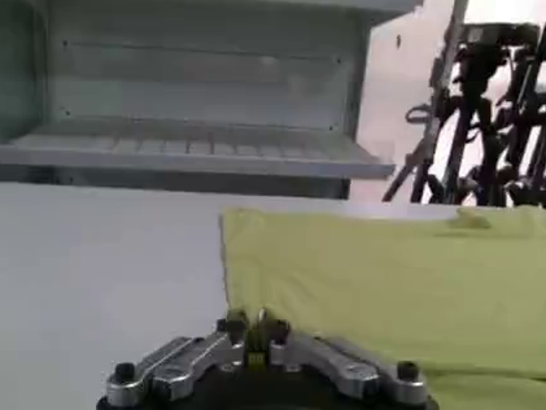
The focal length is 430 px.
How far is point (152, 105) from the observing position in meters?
1.238

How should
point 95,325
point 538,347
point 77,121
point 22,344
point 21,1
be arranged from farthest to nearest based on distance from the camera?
1. point 77,121
2. point 21,1
3. point 538,347
4. point 95,325
5. point 22,344

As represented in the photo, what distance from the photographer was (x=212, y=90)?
125.4 centimetres

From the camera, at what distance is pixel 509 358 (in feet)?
0.929

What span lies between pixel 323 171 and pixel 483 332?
0.724m

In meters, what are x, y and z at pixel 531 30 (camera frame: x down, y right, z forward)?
(-0.381, 0.560, 1.012)

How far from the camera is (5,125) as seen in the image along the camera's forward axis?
0.952 m

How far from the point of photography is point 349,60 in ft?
4.254

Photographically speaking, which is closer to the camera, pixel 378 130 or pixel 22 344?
pixel 22 344

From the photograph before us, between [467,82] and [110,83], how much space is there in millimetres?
963

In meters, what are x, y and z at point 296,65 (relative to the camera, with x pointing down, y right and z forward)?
(-0.405, 0.064, 1.273)

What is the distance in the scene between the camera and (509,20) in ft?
5.248

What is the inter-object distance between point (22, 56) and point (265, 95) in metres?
0.663

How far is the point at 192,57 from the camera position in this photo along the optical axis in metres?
1.217

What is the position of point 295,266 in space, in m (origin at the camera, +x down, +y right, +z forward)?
(0.053, 0.018, 0.371)

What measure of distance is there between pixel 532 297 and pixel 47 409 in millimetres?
362

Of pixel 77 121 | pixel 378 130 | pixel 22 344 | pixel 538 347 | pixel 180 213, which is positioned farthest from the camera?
pixel 378 130

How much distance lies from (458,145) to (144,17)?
90.9cm

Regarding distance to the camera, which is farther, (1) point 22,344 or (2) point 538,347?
(2) point 538,347

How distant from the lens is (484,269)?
40.8cm

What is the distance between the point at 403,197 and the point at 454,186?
27.0 cm

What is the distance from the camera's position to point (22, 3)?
1022mm

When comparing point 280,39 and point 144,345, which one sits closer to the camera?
point 144,345
